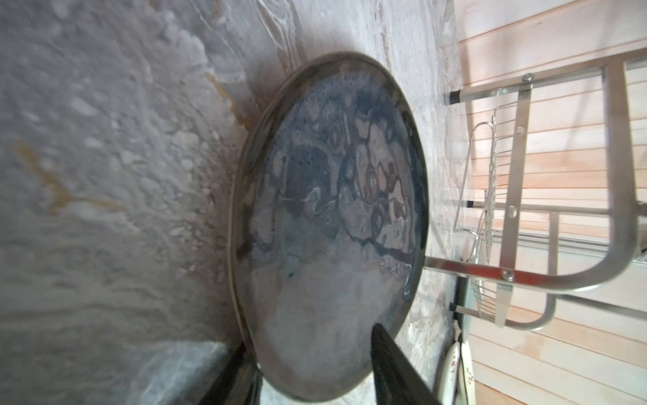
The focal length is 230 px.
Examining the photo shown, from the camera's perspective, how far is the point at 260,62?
87mm

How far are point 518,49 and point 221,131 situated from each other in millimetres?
468

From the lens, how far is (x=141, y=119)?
61mm

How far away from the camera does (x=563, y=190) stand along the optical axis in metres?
0.555

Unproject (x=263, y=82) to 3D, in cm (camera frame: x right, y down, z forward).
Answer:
(-2.1, -4.6, 8.9)

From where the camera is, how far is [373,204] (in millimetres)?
133

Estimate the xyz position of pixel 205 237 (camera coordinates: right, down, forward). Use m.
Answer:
(-0.038, 0.009, 0.077)

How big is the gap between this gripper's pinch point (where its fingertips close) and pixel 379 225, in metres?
0.072

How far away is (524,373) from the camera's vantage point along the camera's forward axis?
664 millimetres

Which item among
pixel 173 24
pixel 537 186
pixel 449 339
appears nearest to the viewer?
pixel 173 24

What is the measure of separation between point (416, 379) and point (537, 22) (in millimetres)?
459

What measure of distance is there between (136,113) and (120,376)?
0.067 meters

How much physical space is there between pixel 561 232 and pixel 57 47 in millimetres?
1036

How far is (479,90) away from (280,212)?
1.119 feet

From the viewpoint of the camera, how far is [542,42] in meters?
0.323

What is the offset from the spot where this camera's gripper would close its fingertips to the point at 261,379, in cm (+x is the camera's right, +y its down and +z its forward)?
(-2.0, 1.0, -0.7)

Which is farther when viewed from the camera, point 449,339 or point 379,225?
point 449,339

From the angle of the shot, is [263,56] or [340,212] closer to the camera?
[263,56]

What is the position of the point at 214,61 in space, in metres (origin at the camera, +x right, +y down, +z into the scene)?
(-0.034, -0.045, 0.075)

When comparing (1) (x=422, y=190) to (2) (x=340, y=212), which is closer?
(2) (x=340, y=212)

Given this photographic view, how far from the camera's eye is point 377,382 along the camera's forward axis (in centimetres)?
8.4

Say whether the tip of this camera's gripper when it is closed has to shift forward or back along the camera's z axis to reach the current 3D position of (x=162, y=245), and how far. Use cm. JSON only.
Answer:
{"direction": "back", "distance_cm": 2.6}

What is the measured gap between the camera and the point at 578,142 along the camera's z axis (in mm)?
436

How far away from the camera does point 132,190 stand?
0.061m

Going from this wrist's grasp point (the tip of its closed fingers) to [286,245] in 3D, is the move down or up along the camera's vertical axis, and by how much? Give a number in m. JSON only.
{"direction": "up", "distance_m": 0.037}

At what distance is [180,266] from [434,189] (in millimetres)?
306

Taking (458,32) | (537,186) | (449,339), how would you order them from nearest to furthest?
(458,32), (449,339), (537,186)
